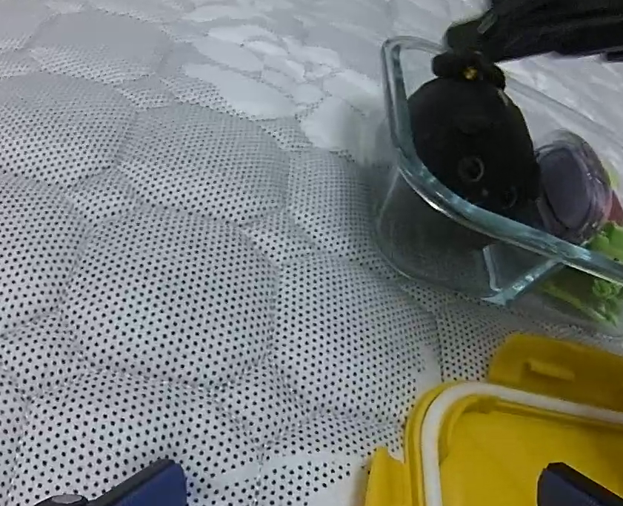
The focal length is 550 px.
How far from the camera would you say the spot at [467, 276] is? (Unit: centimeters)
Depth: 25.2cm.
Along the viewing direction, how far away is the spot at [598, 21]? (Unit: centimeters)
Its depth is about 16.1cm.
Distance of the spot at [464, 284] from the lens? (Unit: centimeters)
Roughly 24.8cm.
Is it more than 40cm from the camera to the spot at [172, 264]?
no
